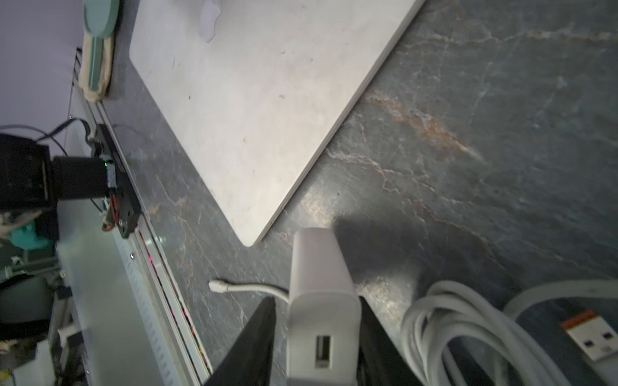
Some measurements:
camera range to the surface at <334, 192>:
140 mm.
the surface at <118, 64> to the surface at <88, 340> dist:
609 mm.
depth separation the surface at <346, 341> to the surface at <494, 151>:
26 mm.
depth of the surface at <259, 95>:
154 mm.
